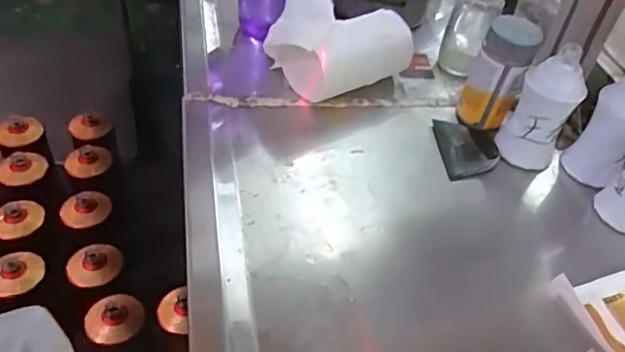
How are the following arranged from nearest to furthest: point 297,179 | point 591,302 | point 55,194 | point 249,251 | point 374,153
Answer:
point 591,302 → point 249,251 → point 297,179 → point 374,153 → point 55,194

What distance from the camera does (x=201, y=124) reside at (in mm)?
545

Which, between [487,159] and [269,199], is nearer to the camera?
[269,199]

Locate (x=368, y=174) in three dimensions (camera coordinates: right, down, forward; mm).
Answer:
(52, -1, 520)

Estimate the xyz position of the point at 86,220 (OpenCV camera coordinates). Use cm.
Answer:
(-39.8, 8.0, 99.4)

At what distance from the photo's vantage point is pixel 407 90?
63.1 cm

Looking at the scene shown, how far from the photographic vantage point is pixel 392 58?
604mm

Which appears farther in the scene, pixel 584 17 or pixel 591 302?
pixel 584 17

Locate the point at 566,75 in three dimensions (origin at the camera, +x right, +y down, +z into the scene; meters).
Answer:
(0.229, -0.090, 0.497)

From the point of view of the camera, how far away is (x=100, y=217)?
1002mm

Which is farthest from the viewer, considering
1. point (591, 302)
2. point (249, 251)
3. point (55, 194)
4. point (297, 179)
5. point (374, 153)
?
point (55, 194)

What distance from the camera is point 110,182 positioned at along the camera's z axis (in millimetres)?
1050

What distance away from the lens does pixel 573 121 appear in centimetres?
60.5

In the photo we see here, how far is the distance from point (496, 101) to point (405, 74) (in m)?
0.13

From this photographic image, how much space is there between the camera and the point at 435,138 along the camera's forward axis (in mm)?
573

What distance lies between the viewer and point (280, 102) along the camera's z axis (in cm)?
57.8

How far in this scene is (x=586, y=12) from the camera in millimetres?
533

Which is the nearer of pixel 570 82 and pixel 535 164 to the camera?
pixel 570 82

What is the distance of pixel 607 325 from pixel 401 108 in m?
0.32

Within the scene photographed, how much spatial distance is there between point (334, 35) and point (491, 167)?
20.7 cm

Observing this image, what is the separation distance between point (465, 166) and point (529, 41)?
5.12 inches

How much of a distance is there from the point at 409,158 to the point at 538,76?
14.0 centimetres

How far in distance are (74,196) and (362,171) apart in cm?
66.9
